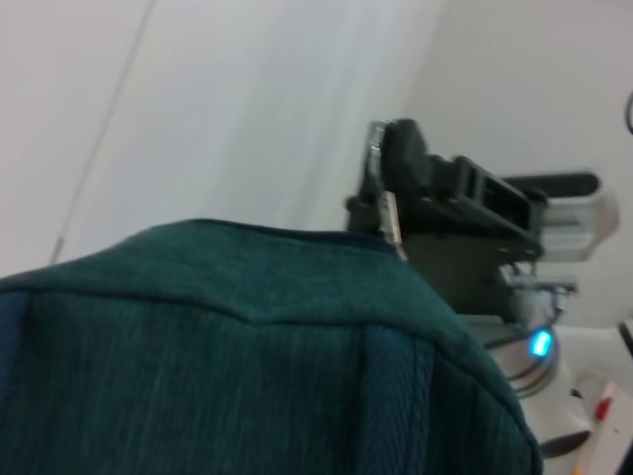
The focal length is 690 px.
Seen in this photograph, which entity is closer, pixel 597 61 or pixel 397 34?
pixel 397 34

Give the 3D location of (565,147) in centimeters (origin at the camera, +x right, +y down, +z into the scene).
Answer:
(55.2, -20.0, 153.1)

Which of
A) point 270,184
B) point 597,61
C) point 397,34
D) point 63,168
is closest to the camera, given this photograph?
point 63,168

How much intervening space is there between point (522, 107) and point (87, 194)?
118.0 centimetres

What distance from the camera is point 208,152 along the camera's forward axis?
0.787 metres

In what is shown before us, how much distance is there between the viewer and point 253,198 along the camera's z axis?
37.38 inches

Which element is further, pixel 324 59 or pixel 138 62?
pixel 324 59

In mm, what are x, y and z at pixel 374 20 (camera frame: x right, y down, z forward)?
(96, -362, 1157)

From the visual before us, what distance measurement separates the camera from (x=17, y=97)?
1.634 ft

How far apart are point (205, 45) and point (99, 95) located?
0.162 m

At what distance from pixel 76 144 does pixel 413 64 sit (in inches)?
41.88

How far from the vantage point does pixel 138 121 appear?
0.642 meters

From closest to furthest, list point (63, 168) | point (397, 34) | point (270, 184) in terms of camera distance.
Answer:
point (63, 168) → point (270, 184) → point (397, 34)

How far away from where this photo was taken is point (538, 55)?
155.5cm

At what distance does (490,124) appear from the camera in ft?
5.115

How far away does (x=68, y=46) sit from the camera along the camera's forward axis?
526mm

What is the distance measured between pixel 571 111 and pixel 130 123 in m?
1.177

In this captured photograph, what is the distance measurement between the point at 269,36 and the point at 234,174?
17.2 cm

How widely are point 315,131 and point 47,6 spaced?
0.617 m

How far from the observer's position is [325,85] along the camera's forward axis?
1.054m

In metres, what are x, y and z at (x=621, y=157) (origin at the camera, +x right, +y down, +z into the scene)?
(0.666, -0.175, 1.512)

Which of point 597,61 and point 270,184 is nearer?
point 270,184

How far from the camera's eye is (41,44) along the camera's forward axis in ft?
1.645
